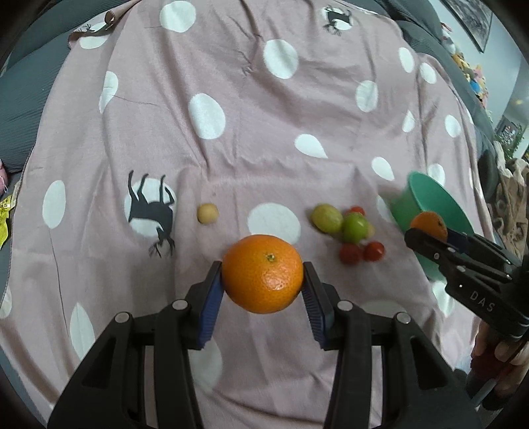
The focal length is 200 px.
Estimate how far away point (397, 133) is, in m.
0.415
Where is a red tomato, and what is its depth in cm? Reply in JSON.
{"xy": [373, 252], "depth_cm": 23.3}
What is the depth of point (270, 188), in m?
0.302
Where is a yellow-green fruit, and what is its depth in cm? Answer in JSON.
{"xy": [326, 216], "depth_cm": 24.8}
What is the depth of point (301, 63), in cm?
26.2
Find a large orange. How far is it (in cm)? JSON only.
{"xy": [261, 267], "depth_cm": 9.5}
